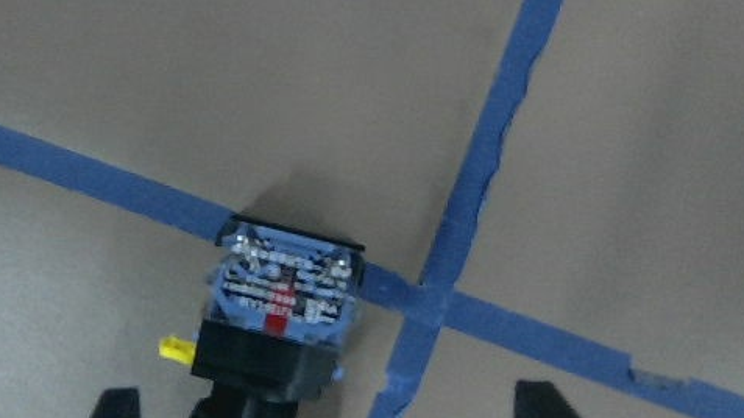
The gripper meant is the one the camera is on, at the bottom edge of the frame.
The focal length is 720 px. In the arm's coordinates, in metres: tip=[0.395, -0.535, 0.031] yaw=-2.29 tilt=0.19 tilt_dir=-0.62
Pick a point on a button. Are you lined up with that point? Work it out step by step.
Button: at (279, 304)
Spot straight below the gripper: (322, 404)
Offset right in the picture ≈ -0.008 m
Offset up in the picture ≈ 0.023 m
Picture right, in the arm's axes = (cos(yaw), sin(yaw)) = (cos(-2.29), sin(-2.29)) = (-0.659, -0.752)
Picture up, in the arm's axes = (-sin(yaw), cos(yaw)) = (0.752, -0.659)
Move = offset right × picture right + offset up × picture up = -0.008 × (-0.659, -0.752) + 0.023 × (0.752, -0.659) = (0.023, -0.009) m
Goal = tip + move = (0.395, -0.535) + (0.023, -0.009) = (0.418, -0.544) m
Length of the move = √(0.023² + (-0.009)²) = 0.025 m
Lined up (within 0.02 m)? 0.025 ≥ 0.02, so no
